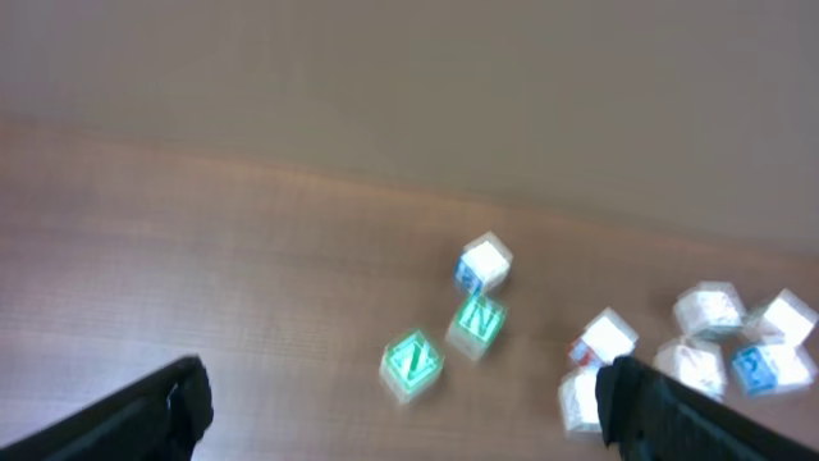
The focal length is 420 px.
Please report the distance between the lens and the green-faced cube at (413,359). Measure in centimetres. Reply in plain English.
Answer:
27.3 cm or so.
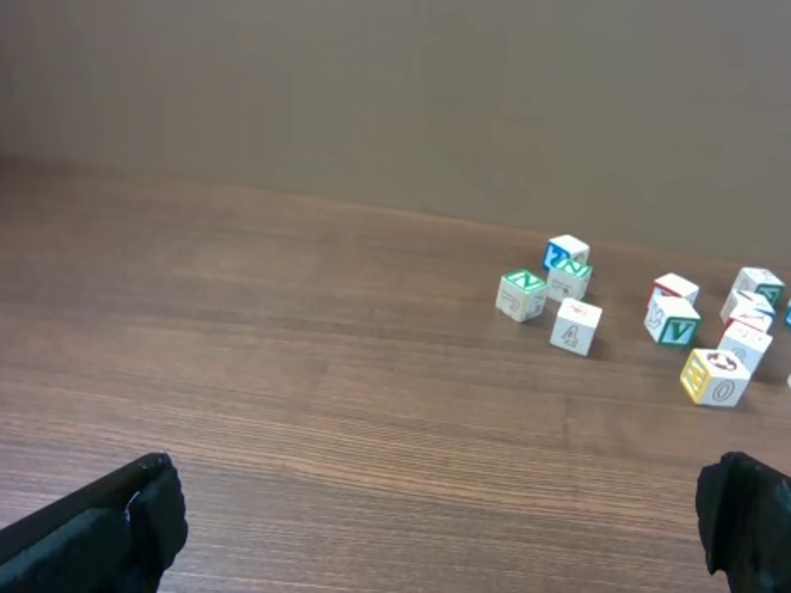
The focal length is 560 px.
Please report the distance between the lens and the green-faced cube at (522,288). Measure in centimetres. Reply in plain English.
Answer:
44.4 cm or so.
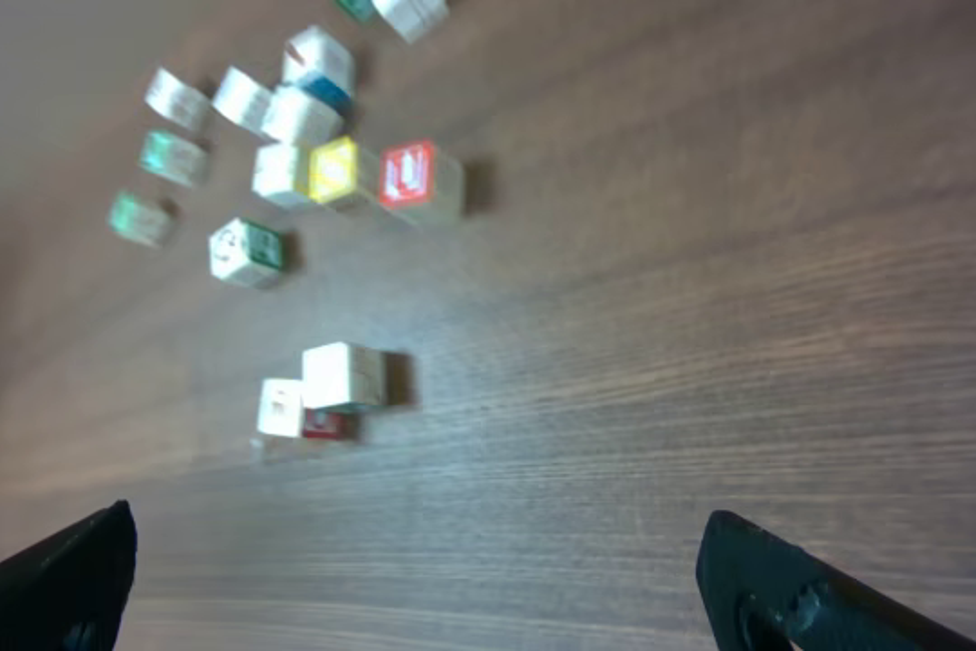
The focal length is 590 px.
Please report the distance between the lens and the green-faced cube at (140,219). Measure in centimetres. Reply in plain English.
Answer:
46.1 cm or so.
